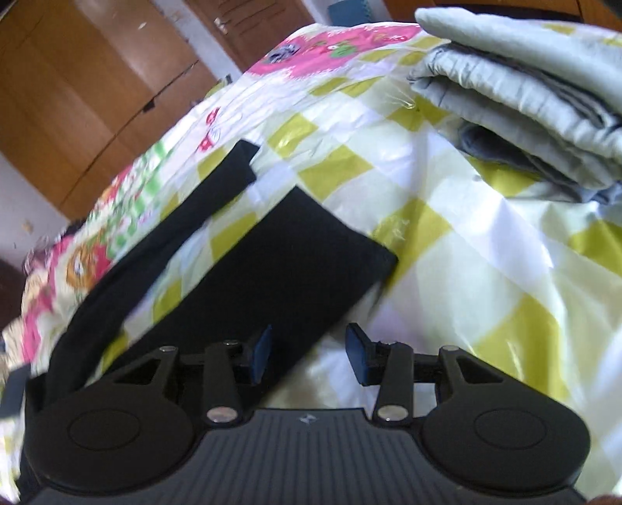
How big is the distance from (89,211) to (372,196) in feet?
8.283

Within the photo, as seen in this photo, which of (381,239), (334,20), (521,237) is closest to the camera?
(521,237)

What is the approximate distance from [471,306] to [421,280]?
0.109 feet

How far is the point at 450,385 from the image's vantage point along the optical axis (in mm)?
65

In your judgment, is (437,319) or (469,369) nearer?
(469,369)

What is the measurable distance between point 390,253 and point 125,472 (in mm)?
169

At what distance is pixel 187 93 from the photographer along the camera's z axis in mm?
1773

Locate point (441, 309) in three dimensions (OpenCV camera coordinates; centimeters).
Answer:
(7.0, 2.5, 13.8)

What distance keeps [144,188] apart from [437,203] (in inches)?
25.87

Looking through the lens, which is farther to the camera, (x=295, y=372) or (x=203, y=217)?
(x=203, y=217)

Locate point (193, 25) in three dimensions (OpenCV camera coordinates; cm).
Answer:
(-101.1, -209.7, 177.8)

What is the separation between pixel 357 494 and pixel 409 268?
140mm

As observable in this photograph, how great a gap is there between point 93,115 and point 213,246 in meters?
2.194

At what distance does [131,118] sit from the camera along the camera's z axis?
1672mm

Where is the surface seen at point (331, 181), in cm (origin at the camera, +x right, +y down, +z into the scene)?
(2.1, -7.1, 25.2)

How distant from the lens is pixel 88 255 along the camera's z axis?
2.123 ft

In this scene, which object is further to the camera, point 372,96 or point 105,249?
point 105,249

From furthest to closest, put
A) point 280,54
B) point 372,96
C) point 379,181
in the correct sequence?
point 280,54 > point 372,96 > point 379,181

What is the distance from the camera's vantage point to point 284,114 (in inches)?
15.94

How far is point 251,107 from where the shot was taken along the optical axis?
561mm

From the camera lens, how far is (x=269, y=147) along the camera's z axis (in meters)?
0.364

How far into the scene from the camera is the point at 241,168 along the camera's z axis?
0.351 m

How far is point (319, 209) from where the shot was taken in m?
0.232
